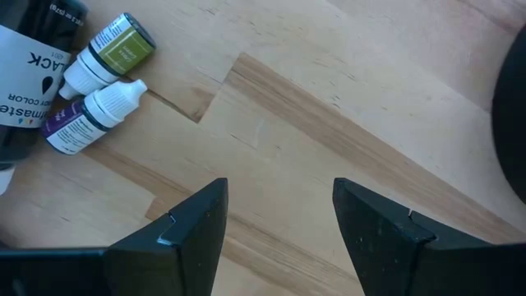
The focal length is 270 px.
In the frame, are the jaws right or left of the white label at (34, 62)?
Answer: Right.
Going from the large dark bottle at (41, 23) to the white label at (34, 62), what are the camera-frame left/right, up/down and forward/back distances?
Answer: 0.5 centimeters left, 1.5 centimeters down and 0.2 centimeters forward.
